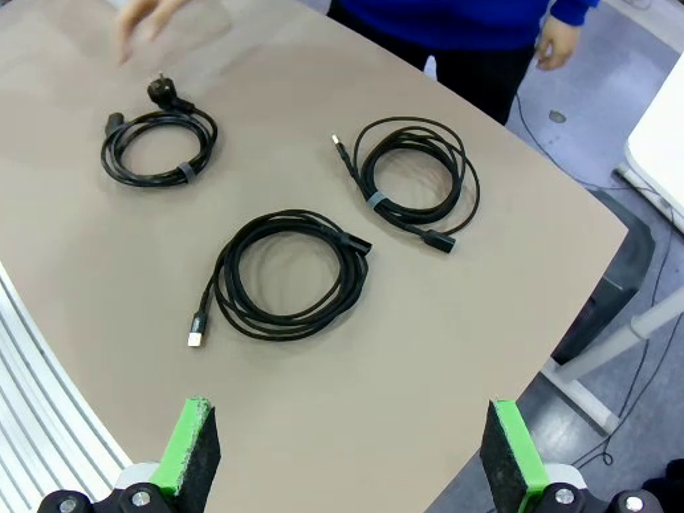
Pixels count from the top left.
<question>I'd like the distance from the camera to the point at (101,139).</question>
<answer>568 millimetres</answer>
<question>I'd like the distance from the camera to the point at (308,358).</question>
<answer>449 millimetres</answer>
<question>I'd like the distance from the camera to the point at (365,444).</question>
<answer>413 millimetres</answer>
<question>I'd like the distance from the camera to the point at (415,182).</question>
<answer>558 millimetres</answer>
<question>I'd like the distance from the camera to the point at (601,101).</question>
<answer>2072 millimetres</answer>
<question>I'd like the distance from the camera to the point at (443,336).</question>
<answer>468 millimetres</answer>
